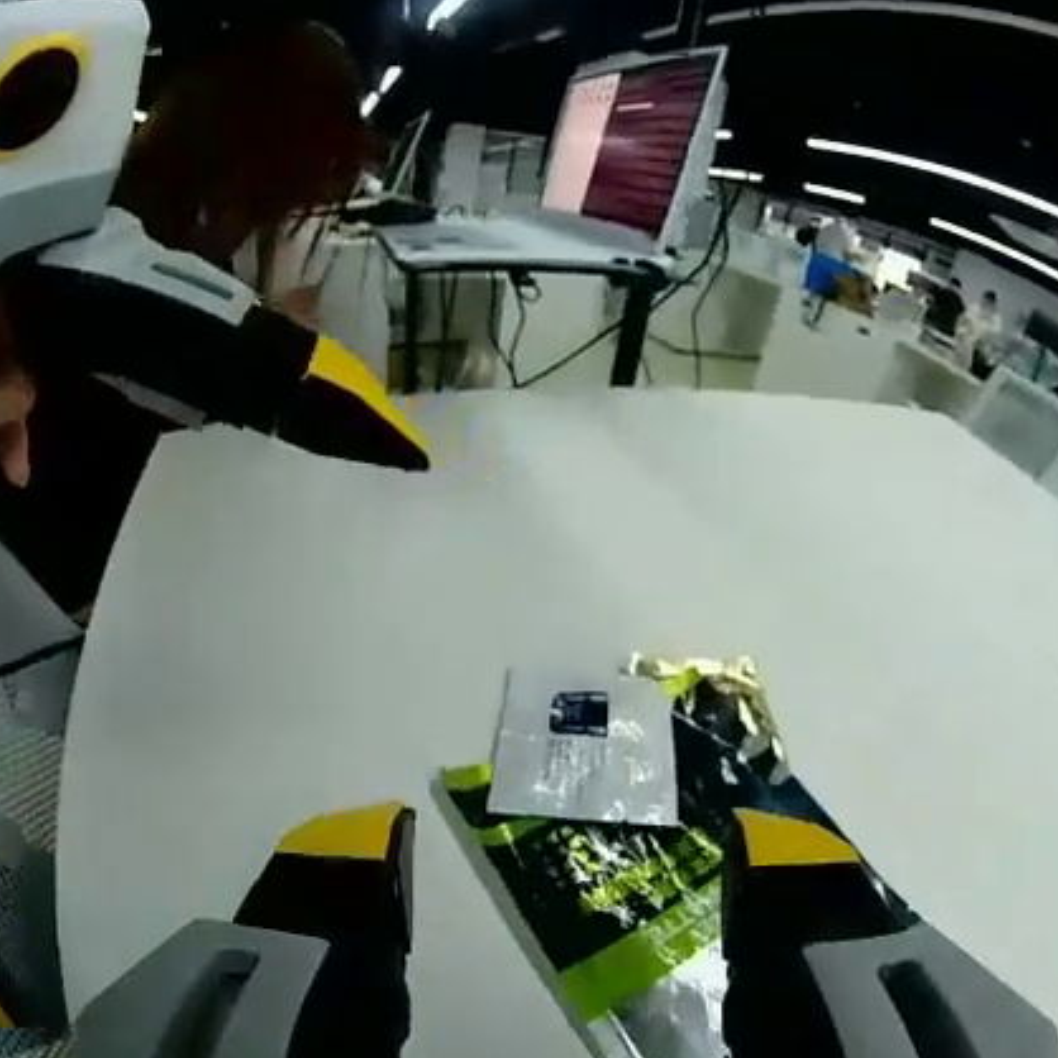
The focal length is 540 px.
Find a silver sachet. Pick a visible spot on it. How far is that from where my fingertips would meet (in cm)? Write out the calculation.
Where the fingertips would meet: at (603, 783), depth ~ 12.8 cm
Silver sachet: at (585, 747), depth ~ 18.5 cm
Ahead = object depth - fingertip depth = 18.5 - 12.8 = 5.7 cm
Right of the fingertips ~ -0.2 cm
Down from the fingertips ~ 1.0 cm
Straight-line distance = sqrt(ahead**2 + right**2 + down**2) = sqrt(5.7**2 + (-0.2)**2 + 1.0**2) = 5.8 cm
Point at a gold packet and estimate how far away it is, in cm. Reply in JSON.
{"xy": [707, 679], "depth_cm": 22.2}
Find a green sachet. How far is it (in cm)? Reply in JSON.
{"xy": [603, 899], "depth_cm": 14.3}
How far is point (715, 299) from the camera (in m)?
3.098
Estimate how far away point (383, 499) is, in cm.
30.2
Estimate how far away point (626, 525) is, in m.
0.314
